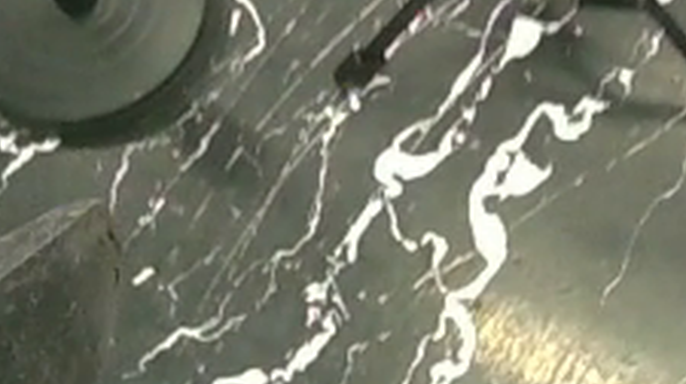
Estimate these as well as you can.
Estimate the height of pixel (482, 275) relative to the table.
Its height is 0.0 cm.

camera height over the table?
It's 45.0 cm up.

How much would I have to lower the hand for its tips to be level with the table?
The drop is 30.7 cm.

